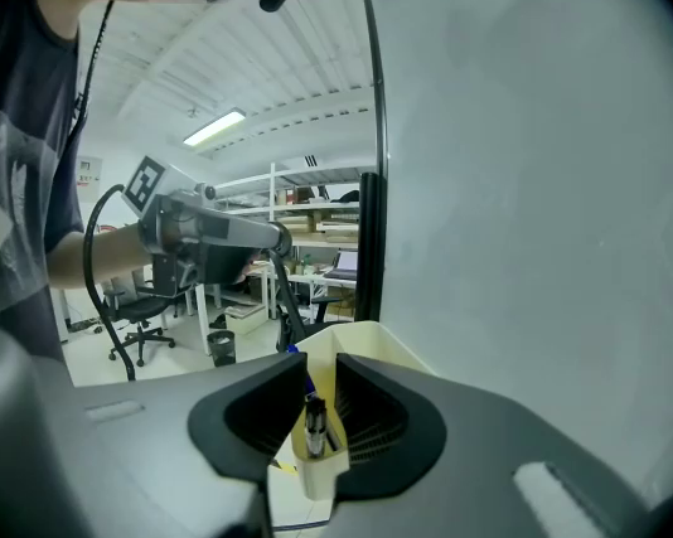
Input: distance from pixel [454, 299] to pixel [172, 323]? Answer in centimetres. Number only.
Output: 271
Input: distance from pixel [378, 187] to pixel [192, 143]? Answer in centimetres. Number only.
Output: 301
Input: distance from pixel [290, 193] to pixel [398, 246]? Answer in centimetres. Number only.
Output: 216
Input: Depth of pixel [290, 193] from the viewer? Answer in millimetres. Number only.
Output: 2082
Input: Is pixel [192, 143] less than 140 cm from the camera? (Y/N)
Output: N.
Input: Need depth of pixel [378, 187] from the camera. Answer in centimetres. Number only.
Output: 21
